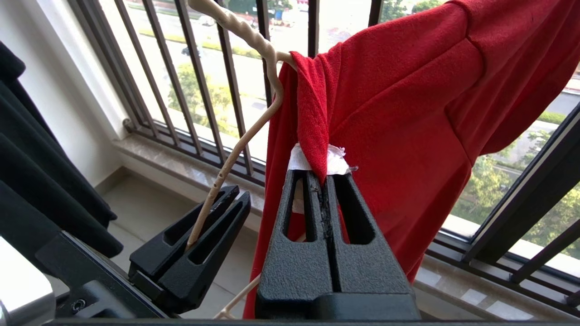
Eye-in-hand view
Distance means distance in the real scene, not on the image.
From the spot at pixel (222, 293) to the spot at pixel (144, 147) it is 27.9 inches.
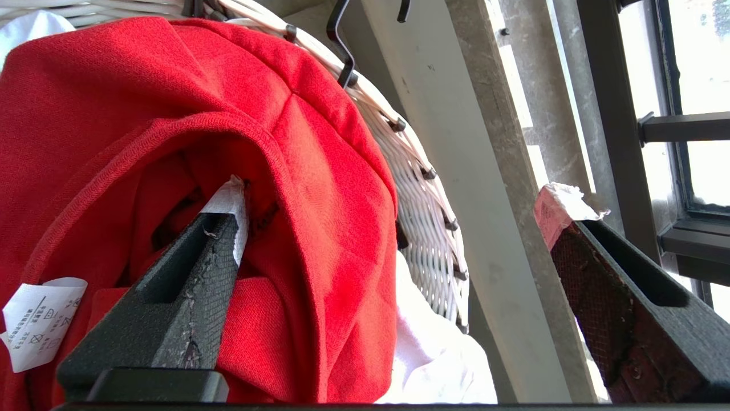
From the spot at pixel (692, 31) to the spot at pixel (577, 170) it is 6.2 inches.
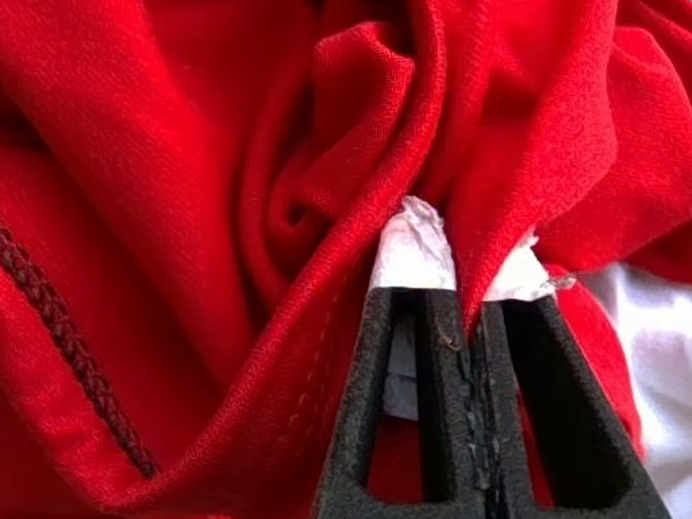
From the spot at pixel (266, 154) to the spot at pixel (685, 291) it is 5.1 inches.
